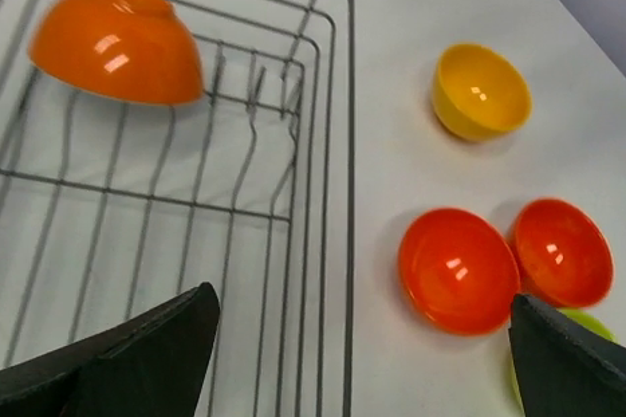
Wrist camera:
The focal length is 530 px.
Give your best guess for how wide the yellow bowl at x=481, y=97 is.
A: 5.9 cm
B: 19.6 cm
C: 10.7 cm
C
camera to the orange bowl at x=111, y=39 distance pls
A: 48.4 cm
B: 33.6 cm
B
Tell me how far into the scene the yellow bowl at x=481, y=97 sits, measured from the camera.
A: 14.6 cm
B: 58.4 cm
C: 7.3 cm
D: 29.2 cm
B
